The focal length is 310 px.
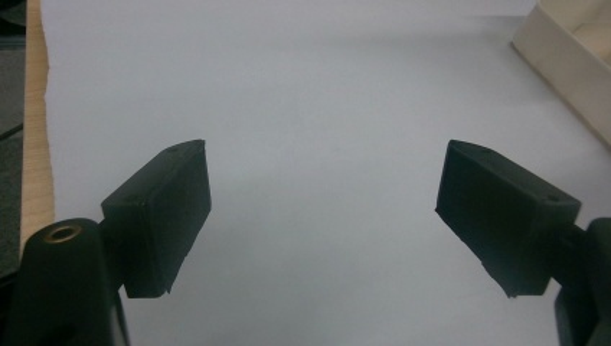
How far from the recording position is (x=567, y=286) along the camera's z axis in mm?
65

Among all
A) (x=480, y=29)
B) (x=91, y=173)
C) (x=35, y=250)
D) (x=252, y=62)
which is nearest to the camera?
(x=35, y=250)

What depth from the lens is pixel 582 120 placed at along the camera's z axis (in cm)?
34.1

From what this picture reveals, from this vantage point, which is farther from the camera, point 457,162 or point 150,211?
point 457,162

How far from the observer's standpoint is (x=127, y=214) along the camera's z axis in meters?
0.07

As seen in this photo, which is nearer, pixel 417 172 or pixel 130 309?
pixel 130 309

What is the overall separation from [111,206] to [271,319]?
12.0 centimetres

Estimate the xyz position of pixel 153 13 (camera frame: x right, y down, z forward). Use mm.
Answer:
(-130, -137, 266)

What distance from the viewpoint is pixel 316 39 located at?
0.30m

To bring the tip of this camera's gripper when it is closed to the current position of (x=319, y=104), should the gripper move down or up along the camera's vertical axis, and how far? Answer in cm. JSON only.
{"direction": "up", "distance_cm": 5.2}

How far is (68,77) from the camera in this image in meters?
0.21

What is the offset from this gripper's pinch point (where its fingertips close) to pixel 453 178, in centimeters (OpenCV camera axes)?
(4.0, 0.6, -1.4)

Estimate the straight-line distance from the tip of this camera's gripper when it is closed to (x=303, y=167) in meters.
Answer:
0.11

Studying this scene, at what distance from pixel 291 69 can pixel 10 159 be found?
100.0 centimetres

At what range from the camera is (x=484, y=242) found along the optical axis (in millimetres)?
83

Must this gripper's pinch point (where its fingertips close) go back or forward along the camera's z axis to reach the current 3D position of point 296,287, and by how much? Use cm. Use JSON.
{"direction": "forward", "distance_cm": 6.7}

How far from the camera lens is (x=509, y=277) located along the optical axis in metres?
0.08

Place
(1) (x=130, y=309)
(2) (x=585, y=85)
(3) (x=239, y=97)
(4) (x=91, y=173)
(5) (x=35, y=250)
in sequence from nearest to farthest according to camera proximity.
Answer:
(5) (x=35, y=250) < (1) (x=130, y=309) < (4) (x=91, y=173) < (3) (x=239, y=97) < (2) (x=585, y=85)

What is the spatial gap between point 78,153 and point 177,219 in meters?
0.15

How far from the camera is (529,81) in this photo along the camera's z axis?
361 millimetres

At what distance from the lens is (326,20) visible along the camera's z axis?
1.069 feet

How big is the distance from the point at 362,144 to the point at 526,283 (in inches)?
6.99

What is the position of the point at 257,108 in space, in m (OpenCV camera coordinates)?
(-0.037, -0.049, 0.237)

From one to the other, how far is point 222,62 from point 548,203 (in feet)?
0.80

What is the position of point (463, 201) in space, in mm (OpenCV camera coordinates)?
(46, 8, 91)

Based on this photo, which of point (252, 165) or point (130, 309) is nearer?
point (130, 309)

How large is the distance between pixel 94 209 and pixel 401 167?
8.04 inches
